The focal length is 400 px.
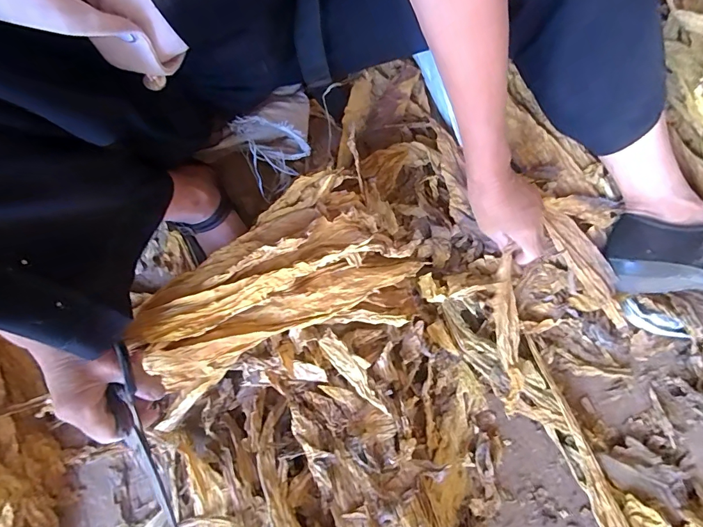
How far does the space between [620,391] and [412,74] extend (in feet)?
1.673

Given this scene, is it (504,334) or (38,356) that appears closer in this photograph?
(38,356)

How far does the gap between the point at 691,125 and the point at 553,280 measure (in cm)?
28.0

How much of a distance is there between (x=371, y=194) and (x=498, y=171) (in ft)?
0.469

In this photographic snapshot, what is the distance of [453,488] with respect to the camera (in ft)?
1.617

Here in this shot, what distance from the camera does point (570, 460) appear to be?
49.9 centimetres

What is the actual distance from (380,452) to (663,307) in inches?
16.05

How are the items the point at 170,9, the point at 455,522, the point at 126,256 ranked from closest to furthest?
the point at 170,9 → the point at 126,256 → the point at 455,522

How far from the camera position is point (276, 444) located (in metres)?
0.445

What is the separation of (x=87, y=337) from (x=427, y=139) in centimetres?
46.0

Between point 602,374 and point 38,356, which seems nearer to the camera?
point 38,356

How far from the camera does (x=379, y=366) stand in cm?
46.2

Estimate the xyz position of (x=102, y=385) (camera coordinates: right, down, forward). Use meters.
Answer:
(-0.220, 0.107, 0.350)

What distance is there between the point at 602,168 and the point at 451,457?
0.423m

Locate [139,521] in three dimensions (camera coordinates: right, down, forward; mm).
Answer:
(-259, 316, 485)

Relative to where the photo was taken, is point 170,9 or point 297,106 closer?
point 170,9

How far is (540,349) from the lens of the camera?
0.516 m

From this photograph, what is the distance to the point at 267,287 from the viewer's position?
387mm

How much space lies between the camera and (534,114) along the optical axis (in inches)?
20.98

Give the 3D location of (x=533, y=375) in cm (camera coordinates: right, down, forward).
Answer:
(22.9, 14.1, 50.1)

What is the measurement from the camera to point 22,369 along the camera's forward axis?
497 mm

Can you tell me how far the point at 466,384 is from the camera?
51.2 centimetres

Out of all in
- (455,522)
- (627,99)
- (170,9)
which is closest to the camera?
(170,9)
